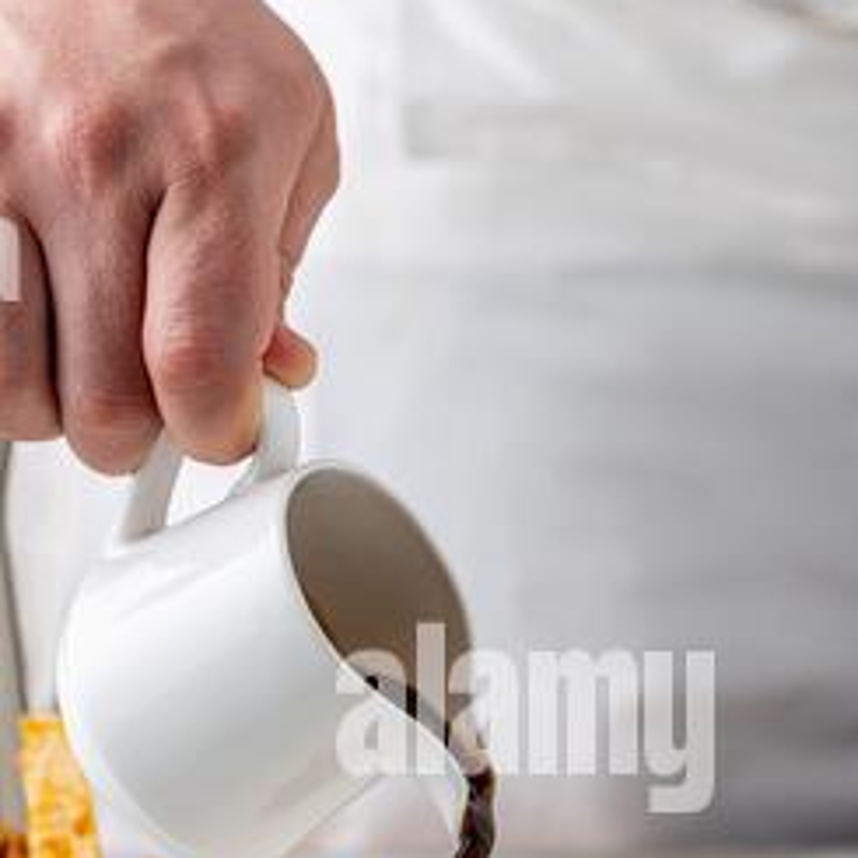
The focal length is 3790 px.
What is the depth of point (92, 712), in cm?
76.6
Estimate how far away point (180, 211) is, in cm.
74.4
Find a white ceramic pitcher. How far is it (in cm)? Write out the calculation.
Position in the image: (253, 653)
Opposite edges: (159, 838), (344, 471)
Size in pixels = sqrt((344 - 159)^2 + (838 - 471)^2) = 411 px
Physical size: about 8.3 cm
Depth = focal length * physical size / size in pixels = 3790 * 8.3 / 411 = 76.5 cm
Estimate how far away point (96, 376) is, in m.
0.749
